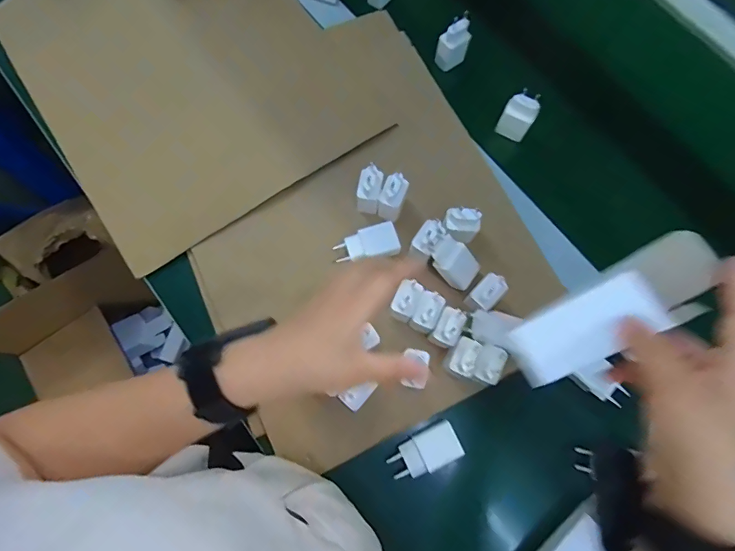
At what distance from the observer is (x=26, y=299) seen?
2.569 feet

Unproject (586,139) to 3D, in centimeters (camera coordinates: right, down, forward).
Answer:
(29.2, -18.1, 57.4)

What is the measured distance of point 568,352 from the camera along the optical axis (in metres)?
0.291

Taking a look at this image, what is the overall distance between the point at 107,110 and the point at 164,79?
0.347ft

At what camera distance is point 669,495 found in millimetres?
244

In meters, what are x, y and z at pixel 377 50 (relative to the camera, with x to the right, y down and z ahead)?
(0.015, -0.345, 0.660)

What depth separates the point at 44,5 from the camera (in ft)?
2.077

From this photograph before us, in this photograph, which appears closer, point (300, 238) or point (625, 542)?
point (625, 542)

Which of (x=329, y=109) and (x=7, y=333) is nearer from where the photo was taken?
(x=329, y=109)

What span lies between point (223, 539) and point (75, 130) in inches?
28.72

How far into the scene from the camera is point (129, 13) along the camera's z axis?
656 mm

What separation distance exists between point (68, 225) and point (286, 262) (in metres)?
0.768

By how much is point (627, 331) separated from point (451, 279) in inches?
9.51

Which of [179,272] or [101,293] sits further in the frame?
[101,293]

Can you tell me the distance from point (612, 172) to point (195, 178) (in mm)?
561

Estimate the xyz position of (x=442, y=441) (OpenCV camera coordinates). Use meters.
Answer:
(0.082, 0.180, 0.467)

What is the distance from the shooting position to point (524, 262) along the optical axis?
23.36 inches

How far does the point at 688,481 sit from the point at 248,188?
1.985 feet

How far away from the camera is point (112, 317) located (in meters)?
0.966

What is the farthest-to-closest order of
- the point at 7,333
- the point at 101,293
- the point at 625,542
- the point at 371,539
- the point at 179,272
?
1. the point at 101,293
2. the point at 7,333
3. the point at 179,272
4. the point at 371,539
5. the point at 625,542

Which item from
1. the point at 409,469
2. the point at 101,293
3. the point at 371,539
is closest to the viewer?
the point at 371,539

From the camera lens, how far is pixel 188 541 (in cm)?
18.8

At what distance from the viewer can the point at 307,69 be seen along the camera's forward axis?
632mm
